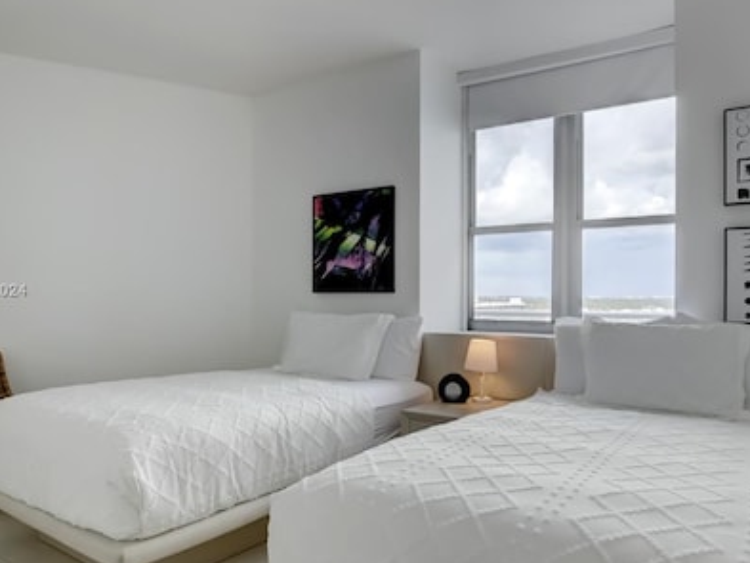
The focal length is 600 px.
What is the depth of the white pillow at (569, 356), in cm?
299.4
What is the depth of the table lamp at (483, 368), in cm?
351.6
